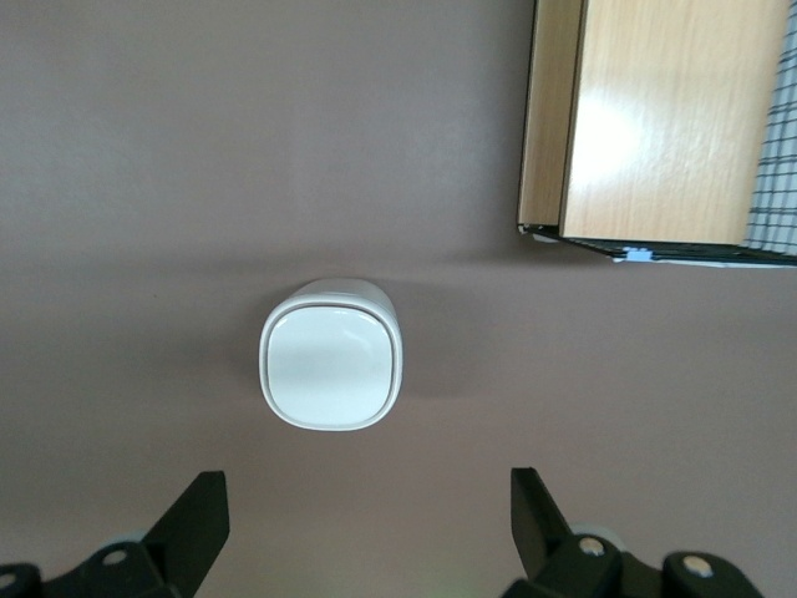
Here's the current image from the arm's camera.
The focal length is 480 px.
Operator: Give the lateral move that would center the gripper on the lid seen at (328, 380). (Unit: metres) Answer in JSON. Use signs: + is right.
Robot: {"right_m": -0.062}
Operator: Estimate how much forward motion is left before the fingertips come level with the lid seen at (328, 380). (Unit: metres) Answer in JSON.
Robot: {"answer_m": 0.287}
